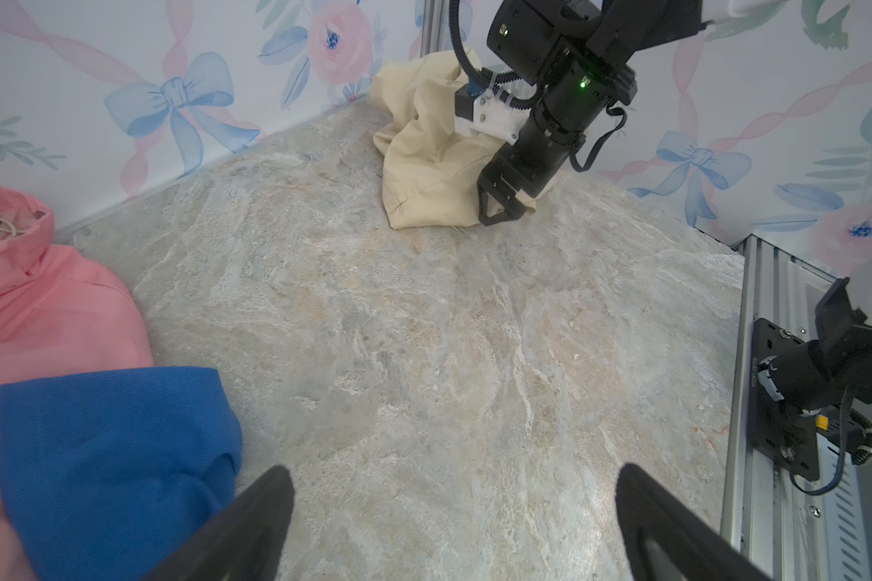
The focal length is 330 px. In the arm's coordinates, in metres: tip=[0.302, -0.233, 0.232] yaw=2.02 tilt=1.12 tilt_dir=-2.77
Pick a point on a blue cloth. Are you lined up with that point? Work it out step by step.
Blue cloth: at (120, 455)
Going straight down, the gripper lands at: (410, 533)
Gap right in the image ≈ -0.197 m
Gap up in the image ≈ 0.036 m
Image right, in the arm's axes = (cos(yaw), sin(yaw)) = (cos(2.02), sin(2.02)) = (-0.434, 0.901)
Image up, in the arm's axes = (-sin(yaw), cos(yaw)) = (-0.901, -0.434)
Move = gap right × image right + gap up × image up = -0.197 × (-0.434, 0.901) + 0.036 × (-0.901, -0.434) = (0.053, -0.193) m
Target = tip + move = (0.302, -0.233) + (0.053, -0.193) = (0.355, -0.426) m
Length of the move = √(0.053² + (-0.193)²) = 0.200 m
Lined up (within 0.02 m)? 0.200 ≥ 0.02, so no
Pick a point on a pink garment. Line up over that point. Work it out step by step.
Pink garment: at (63, 319)
Going straight down, the gripper lands at: (410, 533)
Gap right in the image ≈ -0.292 m
Gap up in the image ≈ 0.131 m
Image right, in the arm's axes = (cos(yaw), sin(yaw)) = (cos(2.02), sin(2.02)) = (-0.434, 0.901)
Image up, in the arm's axes = (-sin(yaw), cos(yaw)) = (-0.901, -0.434)
Move = gap right × image right + gap up × image up = -0.292 × (-0.434, 0.901) + 0.131 × (-0.901, -0.434) = (0.009, -0.320) m
Target = tip + move = (0.302, -0.233) + (0.009, -0.320) = (0.311, -0.553) m
Length of the move = √(0.009² + (-0.320)²) = 0.320 m
Already lined up (within 0.02 m)? 0.320 ≥ 0.02, so no
